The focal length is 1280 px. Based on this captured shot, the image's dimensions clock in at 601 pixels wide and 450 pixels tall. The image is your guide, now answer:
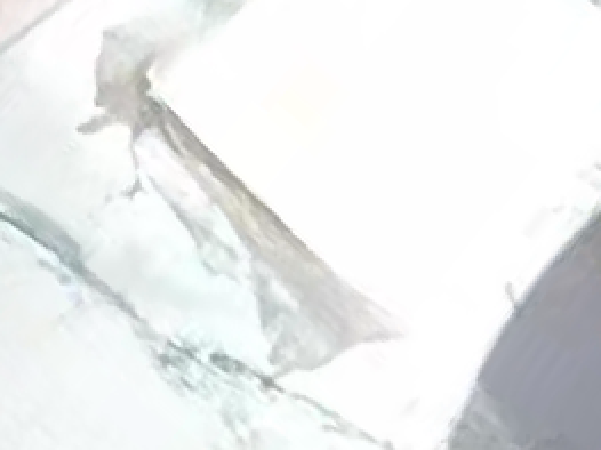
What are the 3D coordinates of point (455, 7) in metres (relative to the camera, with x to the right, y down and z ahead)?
(0.051, -0.072, 0.425)

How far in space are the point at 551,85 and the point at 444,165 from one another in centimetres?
4.7

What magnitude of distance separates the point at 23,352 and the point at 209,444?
0.201 ft

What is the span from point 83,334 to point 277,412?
0.062 metres

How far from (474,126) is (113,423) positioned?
0.148m

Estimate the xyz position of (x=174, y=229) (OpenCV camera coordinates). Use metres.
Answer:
(-0.039, 0.001, 0.396)

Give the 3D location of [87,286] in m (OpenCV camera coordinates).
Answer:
(-0.065, 0.019, 0.387)

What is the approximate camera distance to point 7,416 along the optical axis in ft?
1.219

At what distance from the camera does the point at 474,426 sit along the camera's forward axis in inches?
15.19

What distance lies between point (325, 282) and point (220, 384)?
44mm

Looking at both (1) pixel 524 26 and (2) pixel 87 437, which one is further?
(1) pixel 524 26

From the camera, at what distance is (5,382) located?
374mm

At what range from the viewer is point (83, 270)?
15.28 inches

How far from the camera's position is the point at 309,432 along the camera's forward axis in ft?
1.246

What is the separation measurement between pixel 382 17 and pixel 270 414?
0.440ft

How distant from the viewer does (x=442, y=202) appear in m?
0.406

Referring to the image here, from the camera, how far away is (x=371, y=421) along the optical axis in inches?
15.04

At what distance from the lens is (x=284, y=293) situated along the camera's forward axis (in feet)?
1.280

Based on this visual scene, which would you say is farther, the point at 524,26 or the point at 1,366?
the point at 524,26

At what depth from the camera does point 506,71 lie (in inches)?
16.62
